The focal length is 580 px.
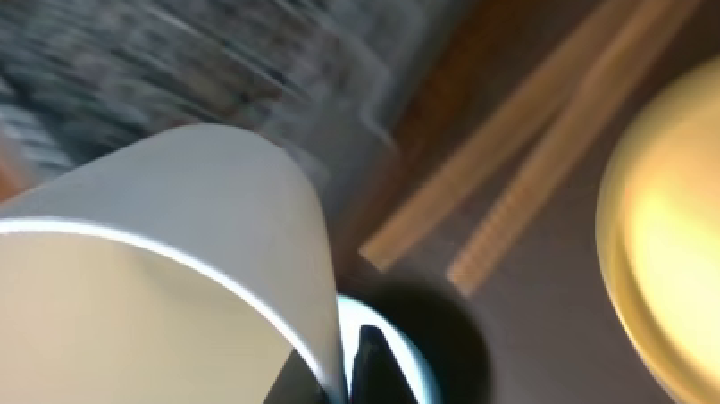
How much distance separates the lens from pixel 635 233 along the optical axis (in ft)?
1.010

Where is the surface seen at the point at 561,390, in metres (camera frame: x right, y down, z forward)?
(0.107, 0.099, 0.319)

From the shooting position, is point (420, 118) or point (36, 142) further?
point (36, 142)

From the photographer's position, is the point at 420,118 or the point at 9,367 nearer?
the point at 9,367

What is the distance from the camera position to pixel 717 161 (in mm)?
301

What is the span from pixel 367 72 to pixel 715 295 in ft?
0.698

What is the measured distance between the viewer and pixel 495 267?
0.347 m

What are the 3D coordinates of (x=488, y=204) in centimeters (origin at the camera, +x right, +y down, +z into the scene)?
(7.7, 0.1, 35.6)

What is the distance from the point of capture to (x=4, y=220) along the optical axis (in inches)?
2.93

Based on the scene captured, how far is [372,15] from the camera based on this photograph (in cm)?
31.9

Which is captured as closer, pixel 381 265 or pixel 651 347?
pixel 651 347

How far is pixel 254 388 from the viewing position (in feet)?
0.488

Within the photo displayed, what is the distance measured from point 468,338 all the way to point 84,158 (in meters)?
0.352

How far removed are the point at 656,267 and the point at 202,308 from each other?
0.798ft

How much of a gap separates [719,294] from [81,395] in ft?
0.940

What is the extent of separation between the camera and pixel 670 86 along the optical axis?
0.320 meters

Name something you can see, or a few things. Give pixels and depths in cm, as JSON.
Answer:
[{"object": "white paper cup", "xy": [72, 328], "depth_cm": 13.5}, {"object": "wooden chopsticks", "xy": [572, 131], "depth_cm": 34.0}]

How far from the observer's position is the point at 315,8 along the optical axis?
43.4 centimetres
